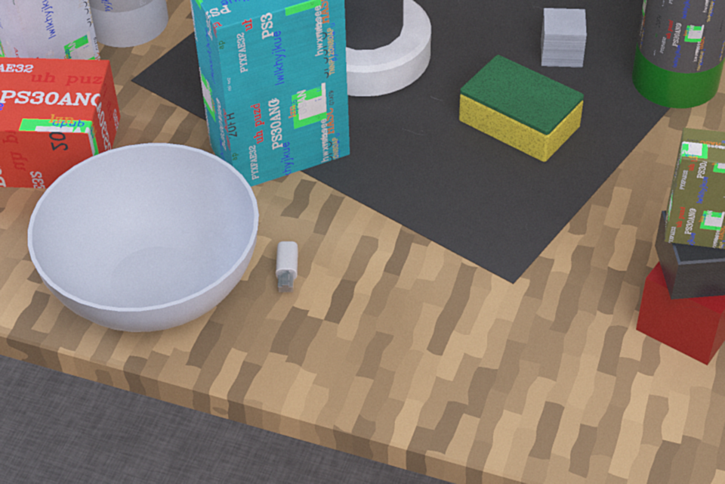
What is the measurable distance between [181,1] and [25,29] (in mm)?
192

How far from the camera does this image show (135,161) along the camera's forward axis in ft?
3.635

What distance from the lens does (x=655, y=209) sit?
1.137 metres

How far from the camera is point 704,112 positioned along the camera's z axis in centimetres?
121.4

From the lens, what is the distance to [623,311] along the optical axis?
1.067 m

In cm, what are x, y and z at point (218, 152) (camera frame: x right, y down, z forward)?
(-12.0, -7.4, 117.1)

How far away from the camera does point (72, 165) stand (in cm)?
114.4

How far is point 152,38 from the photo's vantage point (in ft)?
4.246

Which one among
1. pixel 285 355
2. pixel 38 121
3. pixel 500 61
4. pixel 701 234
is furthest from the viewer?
pixel 500 61

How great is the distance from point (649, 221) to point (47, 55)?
0.531 m

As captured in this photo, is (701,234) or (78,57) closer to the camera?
(701,234)

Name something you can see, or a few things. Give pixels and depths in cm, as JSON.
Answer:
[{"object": "plug", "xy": [286, 265], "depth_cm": 108.5}, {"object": "sponge", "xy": [520, 107], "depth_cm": 116.6}]

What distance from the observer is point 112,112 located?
47.04 inches

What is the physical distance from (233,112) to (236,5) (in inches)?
3.47

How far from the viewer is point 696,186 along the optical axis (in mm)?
936

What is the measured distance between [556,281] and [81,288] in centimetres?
36.5

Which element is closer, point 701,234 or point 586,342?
point 701,234

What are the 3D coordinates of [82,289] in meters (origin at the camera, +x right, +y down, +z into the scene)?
(-0.213, 0.036, 1.074)
